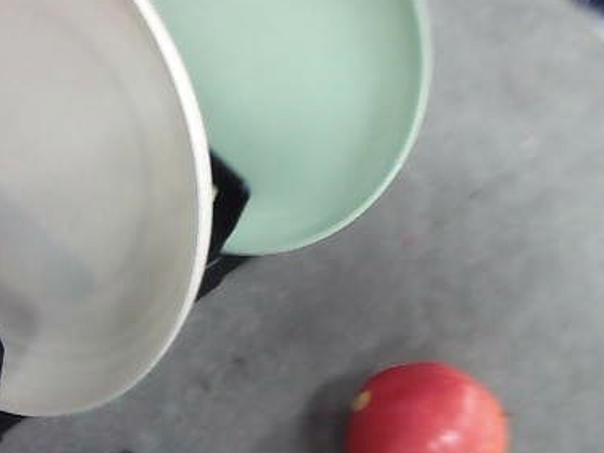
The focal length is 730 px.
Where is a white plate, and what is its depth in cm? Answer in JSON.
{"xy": [39, 152], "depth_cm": 30.0}
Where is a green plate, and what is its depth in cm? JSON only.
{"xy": [292, 13], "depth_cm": 40.2}
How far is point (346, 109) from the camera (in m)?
0.400
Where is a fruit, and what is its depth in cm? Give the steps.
Pixel: (428, 434)
Endpoints: (347, 431), (505, 451)
Span in pixels = √((505 - 347)² + (451 - 431)²) = 159 px
Actual span ≈ 8.0 cm
Depth = focal length × actual span / span in pixels = 730 × 8.0 / 159 = 36.7 cm
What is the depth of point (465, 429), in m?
0.353
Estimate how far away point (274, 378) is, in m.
0.404
